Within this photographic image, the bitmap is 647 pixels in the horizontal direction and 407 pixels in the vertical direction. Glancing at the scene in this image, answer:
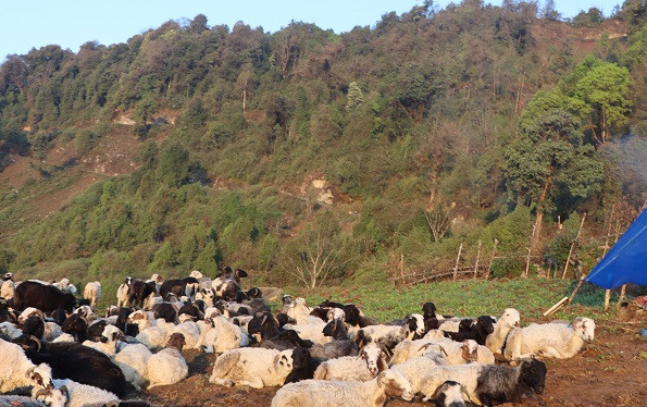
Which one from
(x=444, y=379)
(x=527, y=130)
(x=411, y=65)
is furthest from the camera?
(x=411, y=65)

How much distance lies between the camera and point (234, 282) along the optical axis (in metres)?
23.4

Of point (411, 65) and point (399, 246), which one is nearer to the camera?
point (399, 246)

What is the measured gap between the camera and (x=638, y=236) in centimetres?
1718

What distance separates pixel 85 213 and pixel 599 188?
3382cm

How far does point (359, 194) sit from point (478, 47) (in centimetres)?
2032

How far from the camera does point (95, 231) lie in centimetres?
4906

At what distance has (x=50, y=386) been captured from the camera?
797cm

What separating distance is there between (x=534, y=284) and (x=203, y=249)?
2216 centimetres

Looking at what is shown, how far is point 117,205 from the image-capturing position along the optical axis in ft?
170

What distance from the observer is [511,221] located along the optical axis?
36298 mm

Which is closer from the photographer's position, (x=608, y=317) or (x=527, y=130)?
(x=608, y=317)

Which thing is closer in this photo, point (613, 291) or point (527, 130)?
point (613, 291)

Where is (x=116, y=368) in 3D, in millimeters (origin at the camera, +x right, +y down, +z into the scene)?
(-2613, 2092, 9974)

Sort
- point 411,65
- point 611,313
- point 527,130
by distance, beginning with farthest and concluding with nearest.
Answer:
point 411,65, point 527,130, point 611,313

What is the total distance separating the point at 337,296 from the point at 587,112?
23.5 m

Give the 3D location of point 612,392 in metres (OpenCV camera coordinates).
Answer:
(3.81, 2.49, 9.95)

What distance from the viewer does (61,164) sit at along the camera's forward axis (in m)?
71.3

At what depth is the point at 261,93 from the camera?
73.7m

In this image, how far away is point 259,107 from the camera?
235 feet

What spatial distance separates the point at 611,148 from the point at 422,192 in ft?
42.8

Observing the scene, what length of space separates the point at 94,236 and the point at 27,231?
25.5ft

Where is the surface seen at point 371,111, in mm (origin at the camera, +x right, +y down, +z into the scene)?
(3677, -6999, 59299)
